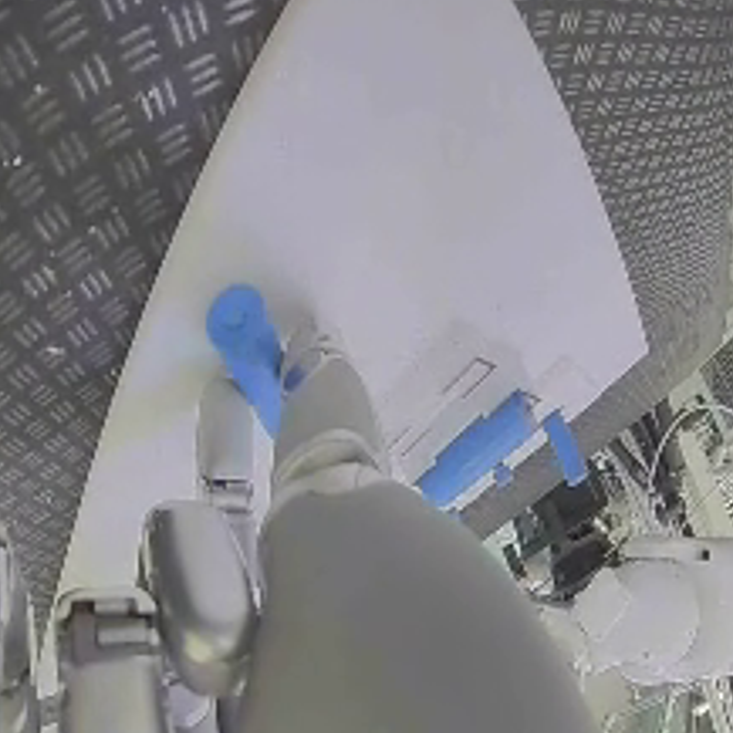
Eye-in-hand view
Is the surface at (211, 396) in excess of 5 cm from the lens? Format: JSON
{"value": true}

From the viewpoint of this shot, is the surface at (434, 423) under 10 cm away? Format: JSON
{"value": false}

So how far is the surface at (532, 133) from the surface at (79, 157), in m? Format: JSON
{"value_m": 0.111}

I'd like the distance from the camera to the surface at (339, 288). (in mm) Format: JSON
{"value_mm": 130}

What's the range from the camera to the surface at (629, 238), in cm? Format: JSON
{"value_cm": 20.4}

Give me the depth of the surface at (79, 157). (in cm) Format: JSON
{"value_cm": 7.2}

